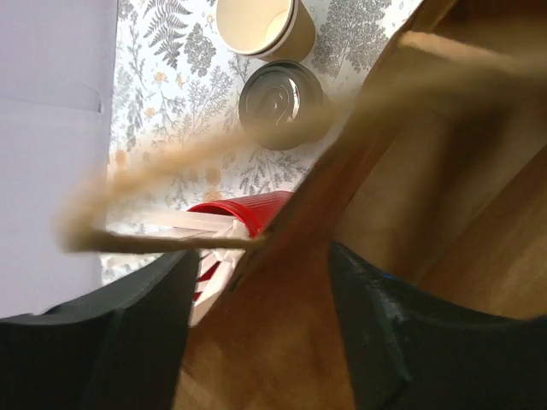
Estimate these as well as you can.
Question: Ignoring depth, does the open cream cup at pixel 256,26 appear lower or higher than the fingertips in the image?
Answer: Higher

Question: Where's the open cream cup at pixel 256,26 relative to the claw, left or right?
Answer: Left

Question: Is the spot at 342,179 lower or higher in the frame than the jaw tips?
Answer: Higher

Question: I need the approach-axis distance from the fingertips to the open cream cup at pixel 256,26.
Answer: 10.6 inches

